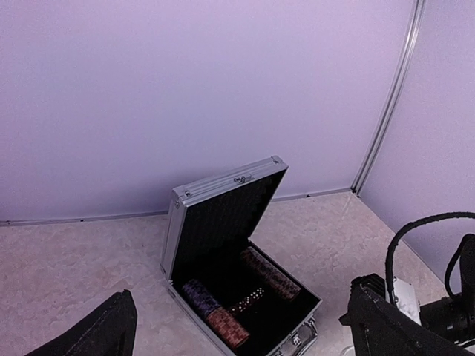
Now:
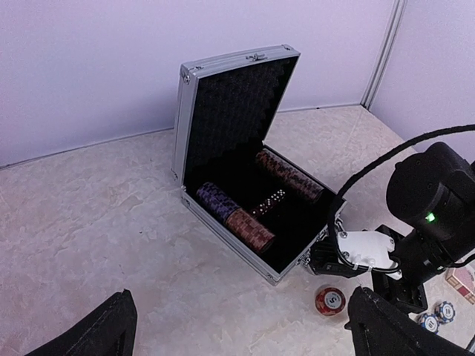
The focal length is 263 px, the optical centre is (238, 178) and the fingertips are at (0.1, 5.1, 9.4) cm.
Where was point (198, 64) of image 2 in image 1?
[188, 189]
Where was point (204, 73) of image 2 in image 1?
[192, 201]
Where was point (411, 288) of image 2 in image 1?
out of view
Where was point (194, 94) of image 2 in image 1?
[183, 218]
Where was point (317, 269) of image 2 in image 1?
out of view
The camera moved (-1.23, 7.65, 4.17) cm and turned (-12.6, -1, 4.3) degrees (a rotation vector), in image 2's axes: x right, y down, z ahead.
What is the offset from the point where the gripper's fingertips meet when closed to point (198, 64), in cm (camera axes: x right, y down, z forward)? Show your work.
In image 1: (188, 189)
Lens distortion: too large to triangulate
Estimated depth ≈ 27.6 cm
Right of the camera ≈ -4.5 cm
Down from the camera ≈ -12.9 cm
From the fingertips = (right, down, depth) - fingertips = (-4.5, -12.9, 27.6) - (0.1, 5.1, 9.4) = (-4.6, -18.0, 18.2) cm
Between the fingers? no
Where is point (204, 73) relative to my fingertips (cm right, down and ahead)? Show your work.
In image 1: (192, 201)
Lens distortion: too large to triangulate
Estimated depth ≈ 26.8 cm
Right of the camera ≈ -3.7 cm
Down from the camera ≈ -11.4 cm
From the fingertips = (right, down, depth) - fingertips = (-3.7, -11.4, 26.8) - (0.1, 5.1, 9.4) = (-3.8, -16.5, 17.4) cm
Between the fingers? no
